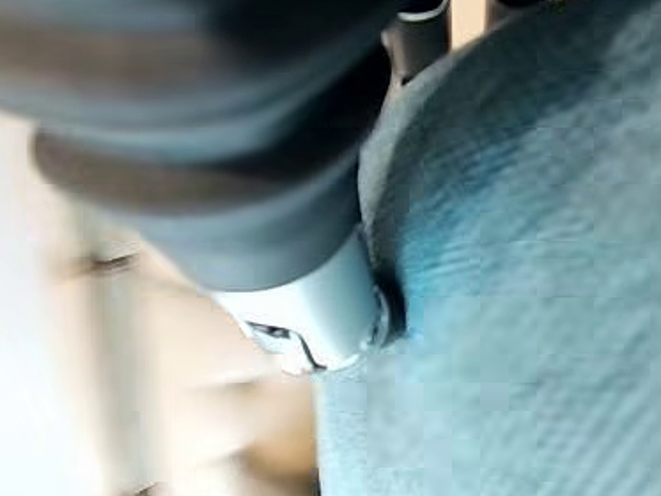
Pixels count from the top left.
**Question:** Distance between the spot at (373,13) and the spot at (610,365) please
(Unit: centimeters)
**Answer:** Roughly 6 cm in a straight line.

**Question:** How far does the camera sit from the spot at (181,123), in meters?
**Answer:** Approximately 0.06 m.

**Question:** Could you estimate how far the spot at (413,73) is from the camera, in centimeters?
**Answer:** The depth is 12 cm.

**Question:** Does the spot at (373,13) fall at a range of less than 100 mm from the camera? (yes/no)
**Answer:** yes

